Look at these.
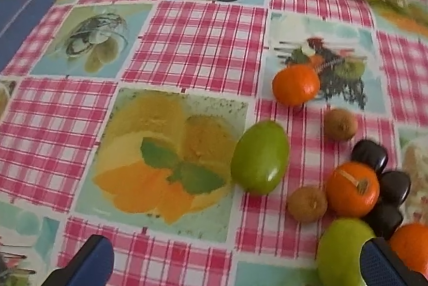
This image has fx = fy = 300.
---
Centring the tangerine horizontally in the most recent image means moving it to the left.
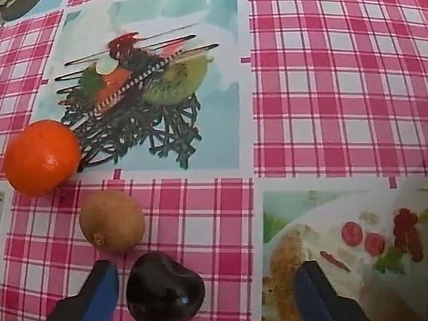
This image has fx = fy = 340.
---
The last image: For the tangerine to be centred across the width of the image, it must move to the right.
